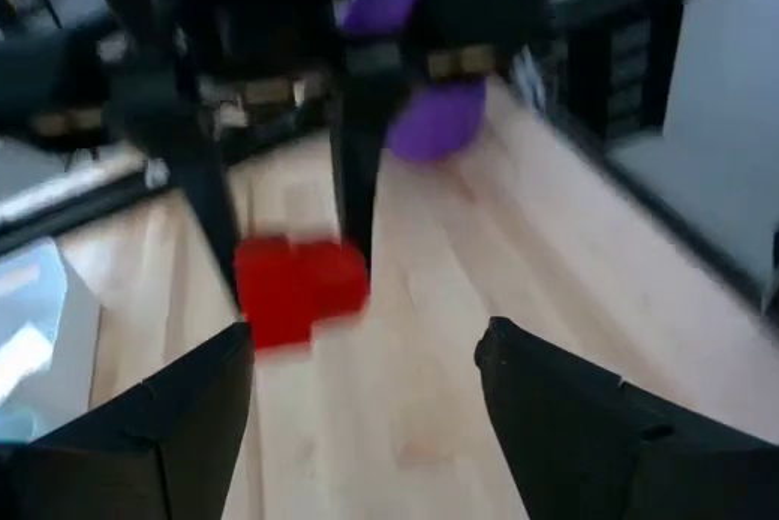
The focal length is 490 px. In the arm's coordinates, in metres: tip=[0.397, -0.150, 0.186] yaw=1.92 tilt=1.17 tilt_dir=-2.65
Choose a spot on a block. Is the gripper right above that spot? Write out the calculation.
Block: at (297, 286)
Spot straight below the gripper: below the image
Offset right in the image ~ -0.020 m
Offset up in the image ~ 0.026 m
Image right, in the arm's axes = (cos(yaw), sin(yaw)) = (cos(1.92), sin(1.92)) = (-0.342, 0.940)
Image up, in the arm's axes = (-sin(yaw), cos(yaw)) = (-0.940, -0.342)
Move = offset right * image right + offset up * image up = -0.020 * (-0.342, 0.940) + 0.026 * (-0.940, -0.342) = (-0.018, -0.028) m
Target = tip + move = (0.397, -0.150) + (-0.018, -0.028) = (0.379, -0.178) m
Length of the move = sqrt((-0.018)**2 + (-0.028)**2) = 0.033 m
Lined up (within 0.02 m)? 0.033 >= 0.02, so no
